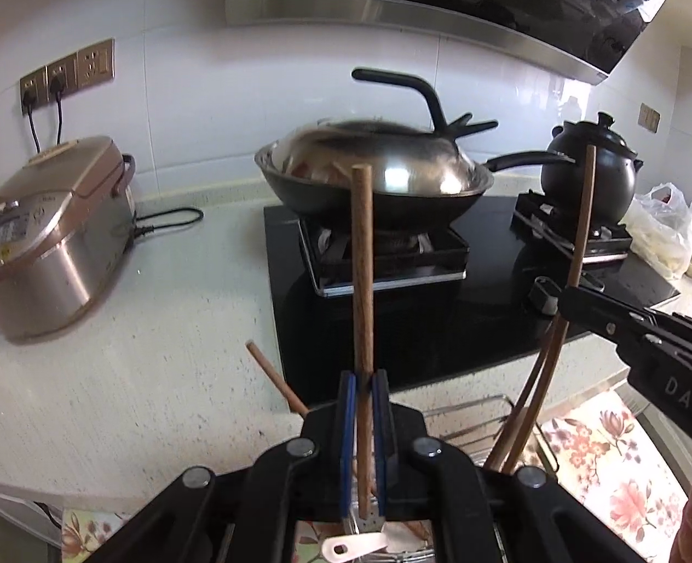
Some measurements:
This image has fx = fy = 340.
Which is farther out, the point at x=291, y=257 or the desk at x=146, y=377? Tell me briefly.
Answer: the point at x=291, y=257
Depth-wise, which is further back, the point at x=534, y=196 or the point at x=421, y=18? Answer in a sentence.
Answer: My answer is the point at x=534, y=196.
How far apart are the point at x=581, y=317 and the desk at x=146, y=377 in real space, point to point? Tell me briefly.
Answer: Somewhere around 0.387 m.
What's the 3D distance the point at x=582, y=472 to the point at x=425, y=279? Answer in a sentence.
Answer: It comes to 0.345 m.
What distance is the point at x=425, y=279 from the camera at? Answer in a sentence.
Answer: I'd estimate 0.445 m.
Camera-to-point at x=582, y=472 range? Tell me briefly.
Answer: Maybe 0.301 m.
